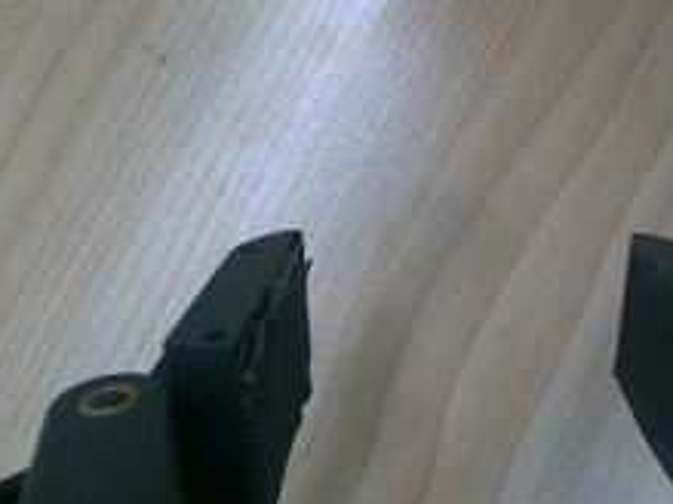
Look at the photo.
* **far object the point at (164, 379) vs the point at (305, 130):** point at (305, 130)
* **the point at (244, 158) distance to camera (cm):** 15.2
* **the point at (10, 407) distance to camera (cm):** 15.2
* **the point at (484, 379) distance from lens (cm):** 14.3
